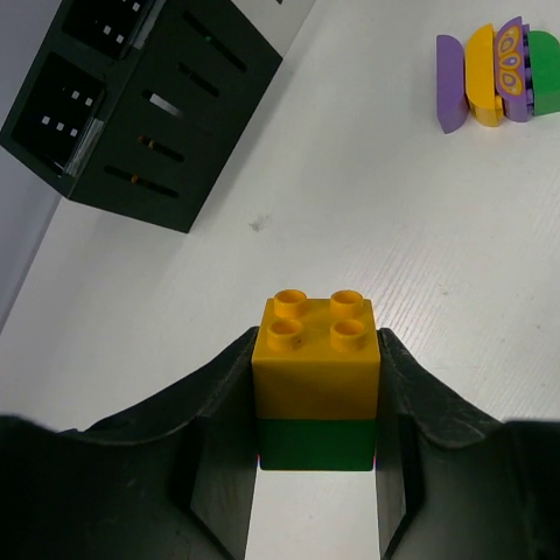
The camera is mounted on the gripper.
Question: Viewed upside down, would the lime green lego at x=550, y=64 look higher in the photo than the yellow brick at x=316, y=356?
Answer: no

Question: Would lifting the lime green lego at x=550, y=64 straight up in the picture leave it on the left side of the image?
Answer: no

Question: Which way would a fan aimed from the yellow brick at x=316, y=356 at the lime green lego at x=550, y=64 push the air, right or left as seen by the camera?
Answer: right

